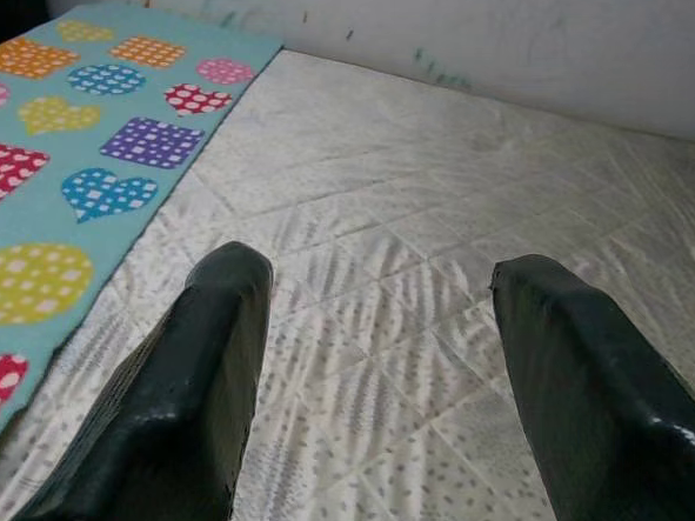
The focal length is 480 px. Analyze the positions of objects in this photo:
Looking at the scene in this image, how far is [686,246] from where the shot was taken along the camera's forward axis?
2.810ft

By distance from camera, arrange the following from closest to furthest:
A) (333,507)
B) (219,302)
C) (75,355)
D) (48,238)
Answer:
1. (219,302)
2. (333,507)
3. (75,355)
4. (48,238)

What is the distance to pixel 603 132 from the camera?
3.856 feet

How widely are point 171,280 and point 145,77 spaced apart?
1.807 ft

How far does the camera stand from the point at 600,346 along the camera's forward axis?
0.067 meters

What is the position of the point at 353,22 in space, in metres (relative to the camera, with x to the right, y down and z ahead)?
(0.014, -0.576, 1.153)

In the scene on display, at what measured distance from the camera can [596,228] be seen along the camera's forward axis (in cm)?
84.0

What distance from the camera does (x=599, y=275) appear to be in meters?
0.738

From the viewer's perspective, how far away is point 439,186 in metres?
0.840

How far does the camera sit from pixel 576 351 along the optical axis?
0.069 meters

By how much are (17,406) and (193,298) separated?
0.452 meters

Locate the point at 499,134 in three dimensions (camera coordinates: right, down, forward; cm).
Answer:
(33.2, -27.6, 105.1)

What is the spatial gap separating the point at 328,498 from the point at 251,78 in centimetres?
85.5

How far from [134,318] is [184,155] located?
0.333m

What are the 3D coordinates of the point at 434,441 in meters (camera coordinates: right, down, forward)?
(0.085, 0.178, 0.477)

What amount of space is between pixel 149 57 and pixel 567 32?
941 mm

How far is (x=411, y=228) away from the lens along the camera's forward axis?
0.731 metres

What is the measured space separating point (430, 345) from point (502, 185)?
1.451ft

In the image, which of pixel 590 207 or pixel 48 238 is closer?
pixel 48 238

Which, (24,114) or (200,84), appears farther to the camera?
(200,84)

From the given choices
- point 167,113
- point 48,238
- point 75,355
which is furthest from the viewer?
point 167,113

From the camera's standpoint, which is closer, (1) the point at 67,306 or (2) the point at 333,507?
(2) the point at 333,507

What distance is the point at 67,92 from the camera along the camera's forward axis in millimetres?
825
